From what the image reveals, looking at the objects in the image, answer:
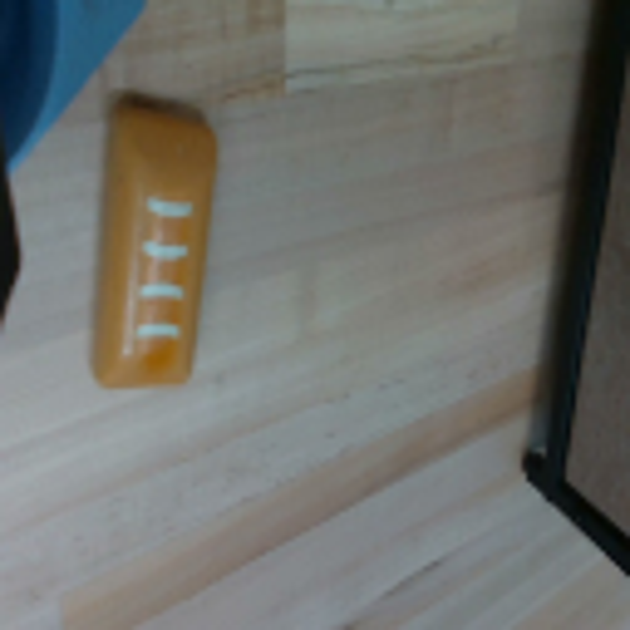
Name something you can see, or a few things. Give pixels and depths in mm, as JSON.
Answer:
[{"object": "orange block", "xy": [155, 238], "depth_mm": 313}]

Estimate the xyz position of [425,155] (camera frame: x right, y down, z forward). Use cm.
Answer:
(7.4, -8.0, 41.1)

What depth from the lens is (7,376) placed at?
1.021 feet

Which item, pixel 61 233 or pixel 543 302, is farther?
pixel 543 302

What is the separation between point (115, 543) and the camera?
364 mm

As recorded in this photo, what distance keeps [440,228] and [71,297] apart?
0.815 feet

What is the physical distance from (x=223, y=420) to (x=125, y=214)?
122 mm

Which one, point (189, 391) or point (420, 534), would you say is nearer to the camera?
point (189, 391)

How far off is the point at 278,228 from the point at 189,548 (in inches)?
6.47

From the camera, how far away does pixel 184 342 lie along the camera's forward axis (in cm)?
33.5

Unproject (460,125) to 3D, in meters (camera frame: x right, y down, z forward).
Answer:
(0.099, -0.097, 0.420)

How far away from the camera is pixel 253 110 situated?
0.341 m

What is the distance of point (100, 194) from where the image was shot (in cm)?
31.4

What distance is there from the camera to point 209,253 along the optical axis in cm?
34.9

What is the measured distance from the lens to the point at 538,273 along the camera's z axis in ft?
1.641

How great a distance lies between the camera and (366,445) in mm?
450

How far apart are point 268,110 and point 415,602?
0.344 metres
